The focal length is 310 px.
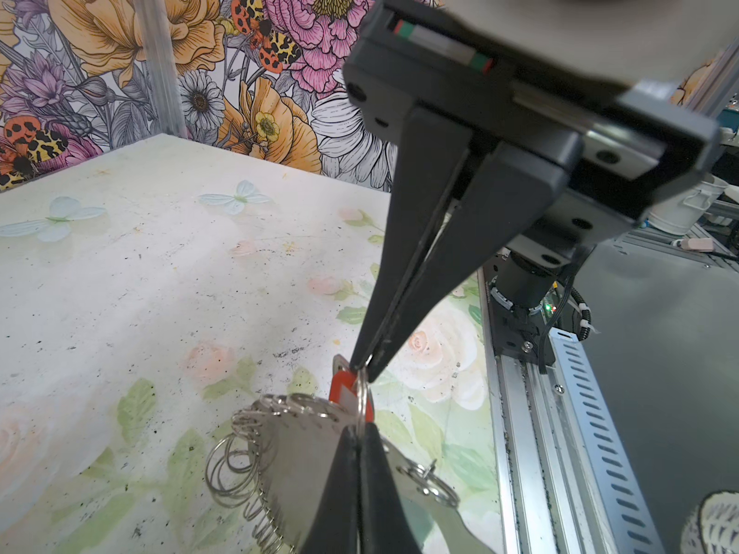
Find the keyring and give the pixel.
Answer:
[345, 389]

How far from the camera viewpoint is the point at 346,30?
1.882 feet

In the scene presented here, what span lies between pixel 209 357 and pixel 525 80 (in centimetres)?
32.5

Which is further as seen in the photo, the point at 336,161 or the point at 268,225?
the point at 336,161

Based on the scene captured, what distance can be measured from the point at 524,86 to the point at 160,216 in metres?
0.521

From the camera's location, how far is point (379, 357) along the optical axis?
10.1 centimetres

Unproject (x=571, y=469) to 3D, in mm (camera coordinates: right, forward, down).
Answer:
(181, 292, 162)

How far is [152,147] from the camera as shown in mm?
619

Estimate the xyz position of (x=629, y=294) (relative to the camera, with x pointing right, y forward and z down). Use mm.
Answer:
(417, 516, 26)

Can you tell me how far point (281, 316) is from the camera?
360 mm

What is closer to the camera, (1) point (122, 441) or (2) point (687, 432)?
(1) point (122, 441)

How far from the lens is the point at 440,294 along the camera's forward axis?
9.2cm

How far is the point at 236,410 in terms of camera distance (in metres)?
0.275

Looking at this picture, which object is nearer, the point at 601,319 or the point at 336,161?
the point at 601,319

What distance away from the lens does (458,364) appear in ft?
1.169

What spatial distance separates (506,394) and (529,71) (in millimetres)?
327

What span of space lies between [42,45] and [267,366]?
0.615 meters

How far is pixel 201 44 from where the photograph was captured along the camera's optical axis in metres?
0.636
